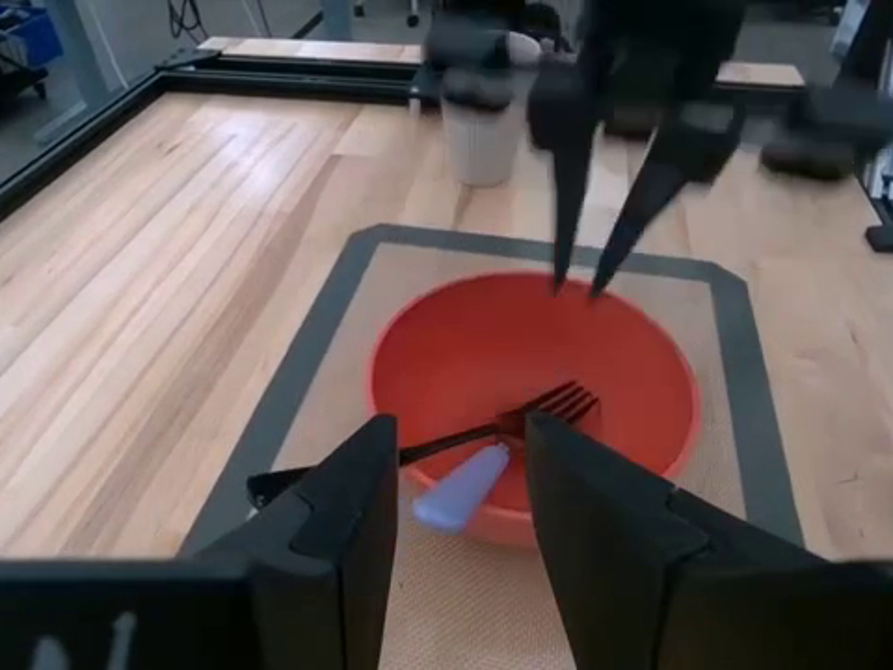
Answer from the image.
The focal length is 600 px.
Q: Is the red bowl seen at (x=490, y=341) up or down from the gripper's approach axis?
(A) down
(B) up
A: (A)
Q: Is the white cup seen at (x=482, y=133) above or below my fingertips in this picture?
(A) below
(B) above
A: (B)
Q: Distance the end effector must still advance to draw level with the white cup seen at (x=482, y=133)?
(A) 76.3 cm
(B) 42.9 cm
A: (B)
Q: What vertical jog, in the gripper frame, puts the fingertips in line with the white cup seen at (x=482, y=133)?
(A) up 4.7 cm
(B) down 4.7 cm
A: (A)
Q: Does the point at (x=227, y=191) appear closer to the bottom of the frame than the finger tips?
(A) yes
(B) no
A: (B)
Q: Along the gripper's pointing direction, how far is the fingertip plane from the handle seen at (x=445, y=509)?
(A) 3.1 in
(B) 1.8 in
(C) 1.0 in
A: (A)
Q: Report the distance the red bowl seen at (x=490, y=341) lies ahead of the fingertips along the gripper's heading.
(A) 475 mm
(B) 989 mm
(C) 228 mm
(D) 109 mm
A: (C)
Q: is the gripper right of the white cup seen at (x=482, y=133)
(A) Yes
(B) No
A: (B)
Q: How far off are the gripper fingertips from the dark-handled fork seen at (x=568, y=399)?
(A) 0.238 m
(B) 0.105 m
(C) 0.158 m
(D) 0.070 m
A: (A)
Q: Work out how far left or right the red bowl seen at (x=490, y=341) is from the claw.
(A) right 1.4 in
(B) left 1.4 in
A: (A)
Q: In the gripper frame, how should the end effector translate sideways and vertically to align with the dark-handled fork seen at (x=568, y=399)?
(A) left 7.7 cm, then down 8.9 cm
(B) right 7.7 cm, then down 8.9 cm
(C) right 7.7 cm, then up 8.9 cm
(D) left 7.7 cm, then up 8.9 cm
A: (B)
